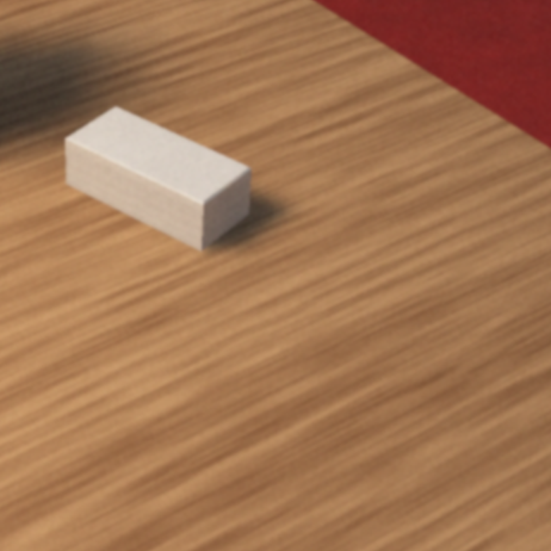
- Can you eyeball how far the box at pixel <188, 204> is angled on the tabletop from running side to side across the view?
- 35°
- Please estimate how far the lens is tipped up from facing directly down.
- 51°
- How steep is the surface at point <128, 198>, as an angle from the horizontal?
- 90°
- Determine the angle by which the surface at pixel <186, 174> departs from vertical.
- 90°
